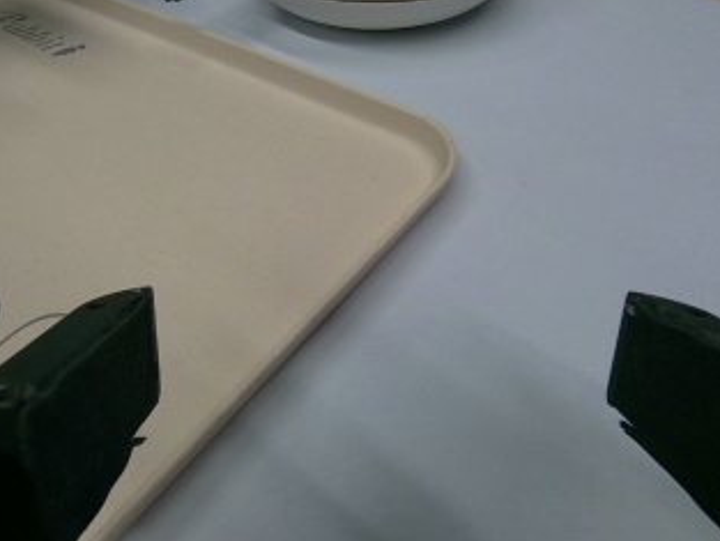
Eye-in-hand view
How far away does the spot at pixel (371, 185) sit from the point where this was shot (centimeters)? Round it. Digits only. 21
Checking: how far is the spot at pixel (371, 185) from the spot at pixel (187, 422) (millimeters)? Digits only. 120
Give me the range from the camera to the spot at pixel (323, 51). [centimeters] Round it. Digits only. 29
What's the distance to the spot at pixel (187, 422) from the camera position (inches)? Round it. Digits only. 6
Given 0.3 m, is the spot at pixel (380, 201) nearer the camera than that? Yes
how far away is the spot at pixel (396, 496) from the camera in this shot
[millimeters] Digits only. 140
